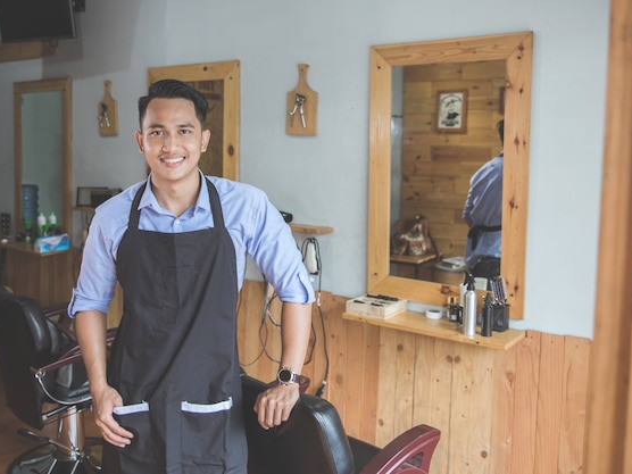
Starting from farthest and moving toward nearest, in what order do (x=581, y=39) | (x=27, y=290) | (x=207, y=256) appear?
(x=27, y=290) > (x=581, y=39) > (x=207, y=256)

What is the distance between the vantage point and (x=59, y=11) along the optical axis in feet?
12.5

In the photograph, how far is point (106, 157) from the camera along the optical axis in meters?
3.99

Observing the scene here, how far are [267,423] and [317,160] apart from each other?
5.40 feet

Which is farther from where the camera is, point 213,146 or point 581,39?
point 213,146

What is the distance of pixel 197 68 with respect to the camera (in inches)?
134

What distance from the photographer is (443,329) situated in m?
2.49

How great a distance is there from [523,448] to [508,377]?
0.91 feet

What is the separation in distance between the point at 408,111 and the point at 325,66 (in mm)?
491

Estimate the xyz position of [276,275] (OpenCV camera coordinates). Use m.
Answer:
(-0.10, 0.10, 1.70)

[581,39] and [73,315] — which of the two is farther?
[581,39]

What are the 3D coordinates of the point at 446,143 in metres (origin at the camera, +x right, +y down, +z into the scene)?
(0.52, -0.37, 2.62)

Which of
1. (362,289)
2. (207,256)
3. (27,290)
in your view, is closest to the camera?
(207,256)

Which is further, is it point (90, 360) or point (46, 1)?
point (46, 1)

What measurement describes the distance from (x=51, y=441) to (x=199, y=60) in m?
1.98

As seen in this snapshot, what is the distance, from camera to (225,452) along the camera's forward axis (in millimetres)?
1652

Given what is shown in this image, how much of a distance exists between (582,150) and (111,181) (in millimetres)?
2730

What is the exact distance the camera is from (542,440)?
97.5 inches

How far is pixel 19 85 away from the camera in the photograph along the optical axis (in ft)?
14.7

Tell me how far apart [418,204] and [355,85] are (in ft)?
1.96

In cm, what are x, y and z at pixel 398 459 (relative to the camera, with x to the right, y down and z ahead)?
(23, 62, 181)

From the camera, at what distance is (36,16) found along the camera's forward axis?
3.91 meters

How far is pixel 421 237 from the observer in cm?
272
